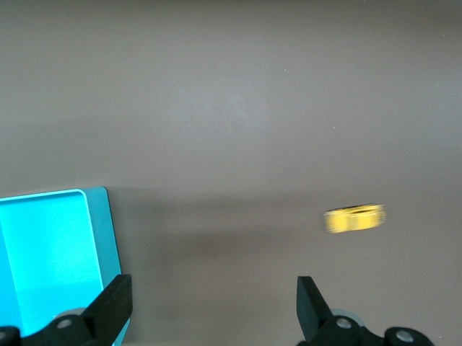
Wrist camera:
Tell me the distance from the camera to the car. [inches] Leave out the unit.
23
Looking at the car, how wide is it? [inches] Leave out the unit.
2
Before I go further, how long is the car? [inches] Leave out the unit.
5
